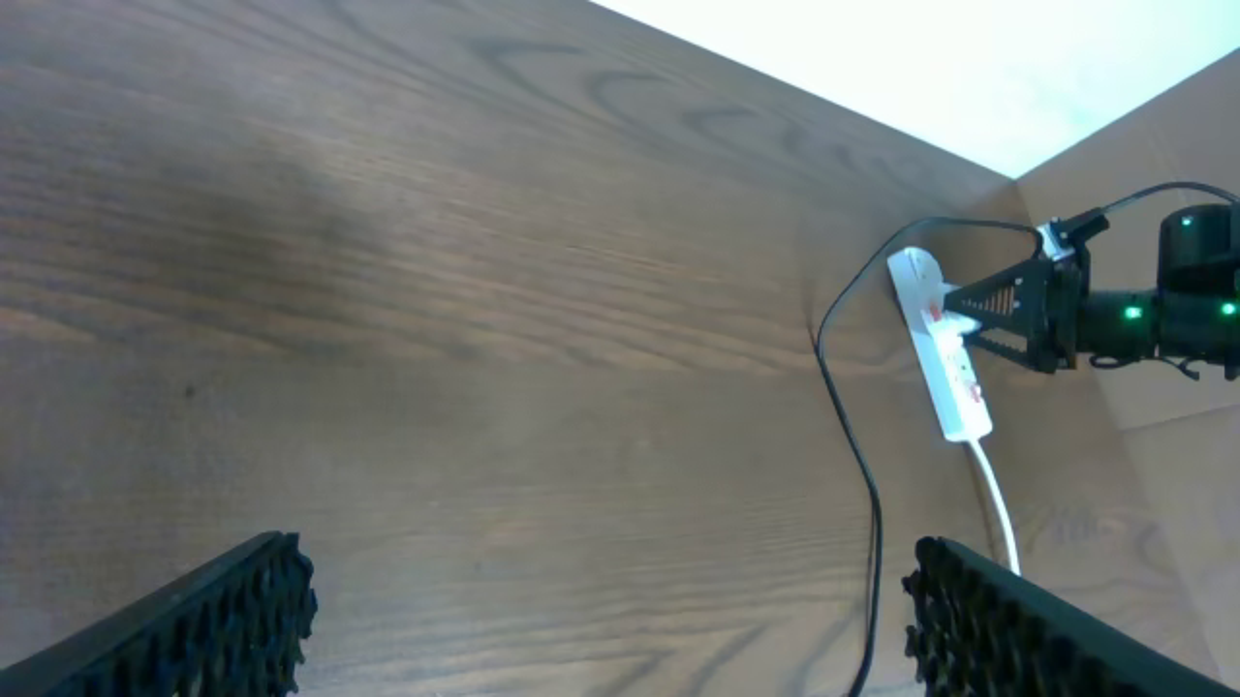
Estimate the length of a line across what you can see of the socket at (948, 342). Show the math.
True size ≈ 20.5 cm
Edge pixels: (917, 248), (980, 437)
Size in the image = √((980 − 917)² + (437 − 248)²) = 199 px
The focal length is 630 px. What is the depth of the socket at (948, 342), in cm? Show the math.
Distance from the camera = focal length × true size ÷ size in the image = 630 × 20.5 ÷ 199 = 64.9 cm
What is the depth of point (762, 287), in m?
0.552
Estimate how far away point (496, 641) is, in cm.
32.8
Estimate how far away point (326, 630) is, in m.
0.288
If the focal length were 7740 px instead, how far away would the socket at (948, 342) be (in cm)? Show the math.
Distance from the camera = focal length × true size ÷ size in the image = 7740 × 20.5 ÷ 199 = 797.3 cm
